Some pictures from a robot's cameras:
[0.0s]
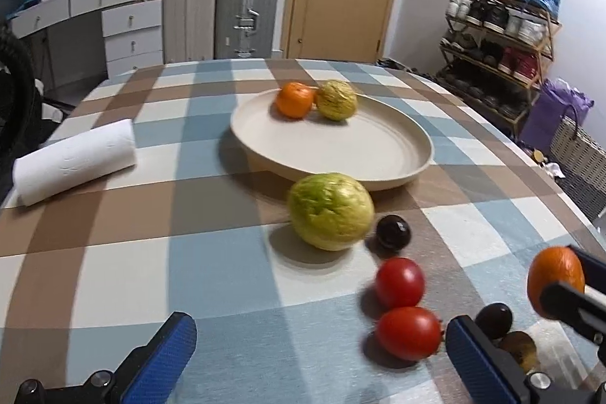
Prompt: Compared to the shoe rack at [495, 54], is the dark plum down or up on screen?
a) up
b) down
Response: b

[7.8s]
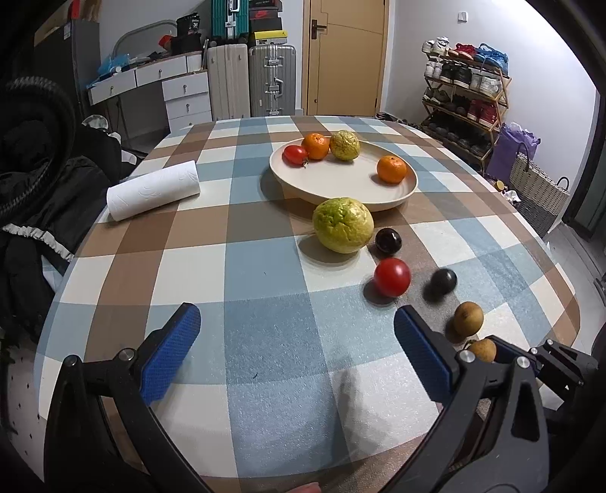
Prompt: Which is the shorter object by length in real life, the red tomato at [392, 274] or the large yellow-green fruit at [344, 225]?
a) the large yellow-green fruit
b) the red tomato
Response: b

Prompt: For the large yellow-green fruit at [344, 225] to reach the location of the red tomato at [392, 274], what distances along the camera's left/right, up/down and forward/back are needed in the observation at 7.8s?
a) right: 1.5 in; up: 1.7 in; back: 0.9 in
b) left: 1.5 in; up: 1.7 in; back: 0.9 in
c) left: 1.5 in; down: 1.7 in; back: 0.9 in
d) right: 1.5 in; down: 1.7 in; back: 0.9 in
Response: d

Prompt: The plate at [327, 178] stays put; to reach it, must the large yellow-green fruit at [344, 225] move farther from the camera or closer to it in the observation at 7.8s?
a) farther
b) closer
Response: a

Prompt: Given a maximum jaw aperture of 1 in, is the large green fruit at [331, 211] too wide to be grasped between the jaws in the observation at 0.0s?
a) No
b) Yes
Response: b

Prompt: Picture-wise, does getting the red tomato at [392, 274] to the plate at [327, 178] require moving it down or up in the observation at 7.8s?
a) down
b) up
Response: b

